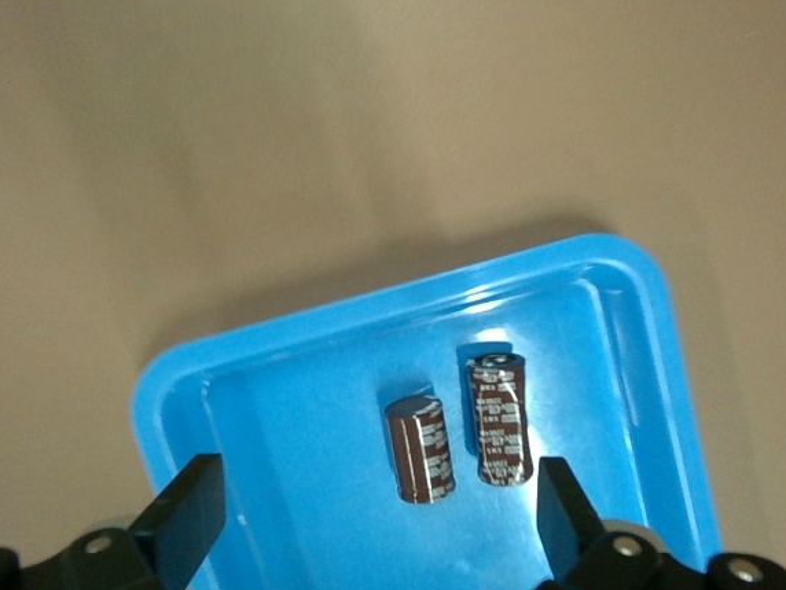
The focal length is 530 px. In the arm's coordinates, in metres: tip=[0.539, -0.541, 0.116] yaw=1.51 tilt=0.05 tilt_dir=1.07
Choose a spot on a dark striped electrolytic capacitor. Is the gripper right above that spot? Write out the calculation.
Dark striped electrolytic capacitor: at (417, 425)
Going straight down, the gripper lands at: (384, 377)
Offset right in the picture ≈ 0.016 m
Offset up in the picture ≈ -0.015 m
Picture right, in the arm's axes = (cos(yaw), sin(yaw)) = (cos(1.51), sin(1.51)) = (0.061, 0.998)
Picture up, in the arm's axes = (-sin(yaw), cos(yaw)) = (-0.998, 0.061)
Move = offset right × picture right + offset up × picture up = 0.016 × (0.061, 0.998) + (-0.015) × (-0.998, 0.061) = (0.016, 0.015) m
Goal = tip + move = (0.539, -0.541) + (0.016, 0.015) = (0.555, -0.526) m
Distance to move = √(0.016² + 0.015²) = 0.022 m
Lined up (within 0.02 m)? 0.022 ≥ 0.02, so no
